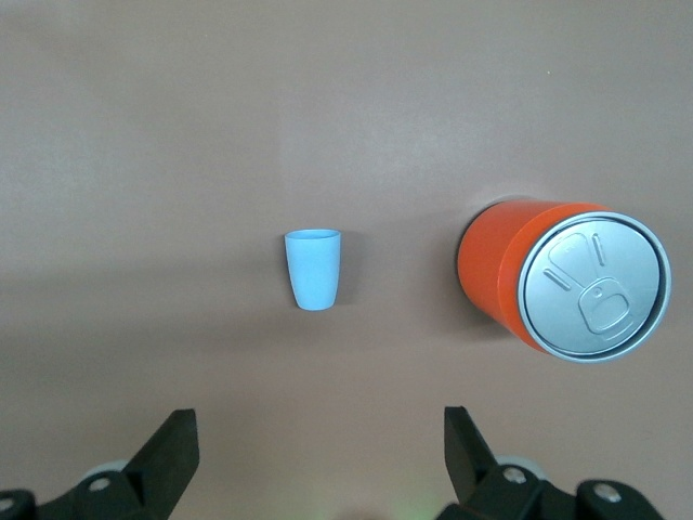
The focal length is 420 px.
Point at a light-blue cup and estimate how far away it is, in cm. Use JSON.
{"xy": [314, 249], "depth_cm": 56.0}
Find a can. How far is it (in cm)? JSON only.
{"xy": [571, 275], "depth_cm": 43.6}
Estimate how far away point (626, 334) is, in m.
0.451
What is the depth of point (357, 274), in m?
0.640
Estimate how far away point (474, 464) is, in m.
0.114
